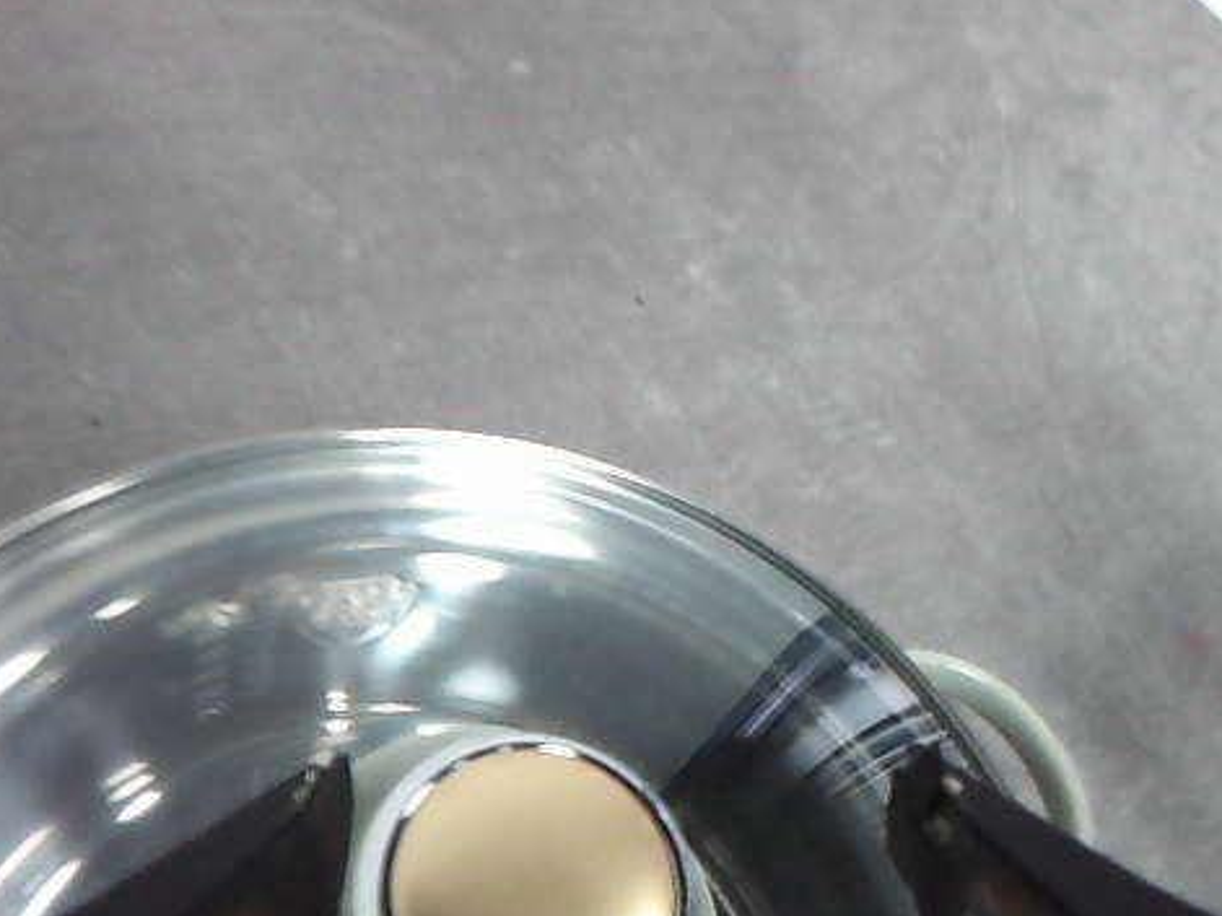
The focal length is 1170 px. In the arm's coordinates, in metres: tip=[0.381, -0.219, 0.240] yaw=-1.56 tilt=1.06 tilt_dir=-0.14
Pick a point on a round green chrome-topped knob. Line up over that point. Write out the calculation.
Round green chrome-topped knob: pixel (535, 896)
Going straight down, the gripper lands at: (571, 892)
Error right in the image ~ -0.005 m
Error up in the image ~ -0.001 m
Image right, in the arm's axes = (cos(yaw), sin(yaw)) = (cos(-1.56), sin(-1.56)) = (0.011, -1.000)
Image up, in the arm's axes = (-sin(yaw), cos(yaw)) = (1.000, 0.011)
Move = error right * image right + error up * image up = -0.005 * (0.011, -1.000) + (-0.001) * (1.000, 0.011) = (-0.001, 0.005) m
Goal = tip + move = (0.381, -0.219) + (-0.001, 0.005) = (0.380, -0.214) m
Length of the move = sqrt((-0.001)**2 + 0.005**2) = 0.005 m
Already lined up (within 0.02 m)? 0.005 < 0.02, so yes
